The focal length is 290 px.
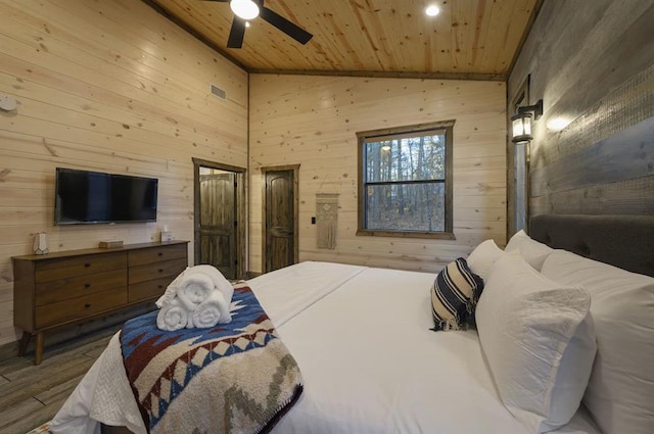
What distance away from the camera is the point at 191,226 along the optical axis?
4.16 m

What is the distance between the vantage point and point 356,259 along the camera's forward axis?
4359 mm

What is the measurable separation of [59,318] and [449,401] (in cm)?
308

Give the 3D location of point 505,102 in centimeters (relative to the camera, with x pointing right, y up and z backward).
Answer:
(217, 140, -353)

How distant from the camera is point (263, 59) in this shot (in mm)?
4551

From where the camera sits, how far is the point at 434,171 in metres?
3.93

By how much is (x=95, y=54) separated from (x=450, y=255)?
184 inches

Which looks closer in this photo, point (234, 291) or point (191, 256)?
point (234, 291)

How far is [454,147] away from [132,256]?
3974mm

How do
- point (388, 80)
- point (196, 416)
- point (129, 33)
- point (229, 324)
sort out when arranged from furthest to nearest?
point (388, 80) > point (129, 33) > point (229, 324) > point (196, 416)

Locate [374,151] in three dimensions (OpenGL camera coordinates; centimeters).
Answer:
(71, 98, -432)

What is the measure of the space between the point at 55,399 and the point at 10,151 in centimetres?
207

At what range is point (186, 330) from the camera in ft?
4.06

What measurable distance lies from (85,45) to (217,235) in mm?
3209

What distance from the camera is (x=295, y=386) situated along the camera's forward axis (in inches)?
36.6

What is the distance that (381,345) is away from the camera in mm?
1231

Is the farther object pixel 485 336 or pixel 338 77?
pixel 338 77

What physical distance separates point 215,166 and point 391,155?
2.71 metres

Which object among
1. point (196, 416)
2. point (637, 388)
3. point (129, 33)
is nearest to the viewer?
point (637, 388)

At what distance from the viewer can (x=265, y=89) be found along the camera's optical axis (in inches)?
197

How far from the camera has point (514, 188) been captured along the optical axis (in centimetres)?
322

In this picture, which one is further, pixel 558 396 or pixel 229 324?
pixel 229 324

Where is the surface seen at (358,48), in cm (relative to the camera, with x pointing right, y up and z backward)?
(38, 207, -355)
